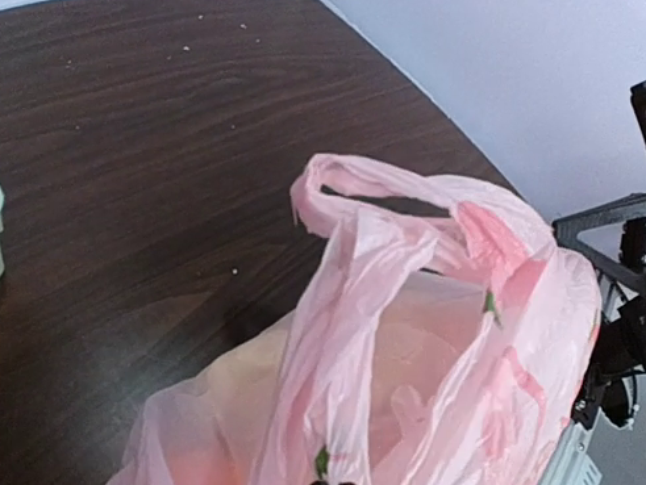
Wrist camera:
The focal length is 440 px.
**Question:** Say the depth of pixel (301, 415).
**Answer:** Approx. 0.104 m

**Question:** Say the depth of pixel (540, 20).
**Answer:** Approx. 0.534 m

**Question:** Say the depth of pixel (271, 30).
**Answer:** Approx. 0.561 m

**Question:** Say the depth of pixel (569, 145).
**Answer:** Approx. 0.578 m

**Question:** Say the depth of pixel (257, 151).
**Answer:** Approx. 0.412 m

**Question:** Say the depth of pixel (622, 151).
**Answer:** Approx. 0.527 m

